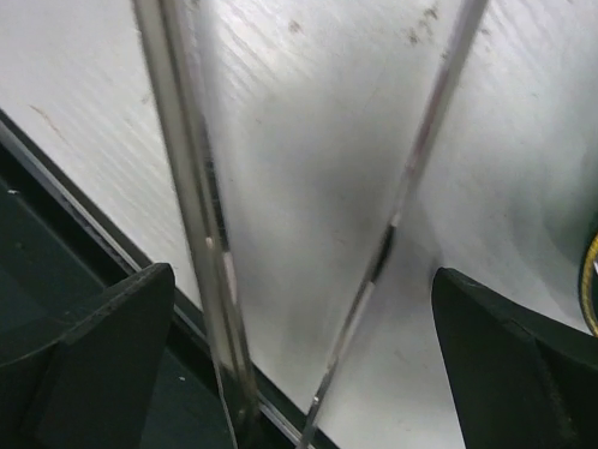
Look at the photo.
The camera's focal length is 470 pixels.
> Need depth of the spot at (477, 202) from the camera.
139 millimeters.
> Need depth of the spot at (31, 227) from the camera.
173 millimeters.
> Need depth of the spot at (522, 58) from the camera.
123 millimeters.
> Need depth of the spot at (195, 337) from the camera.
181 millimeters.
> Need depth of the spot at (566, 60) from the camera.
121 millimeters.
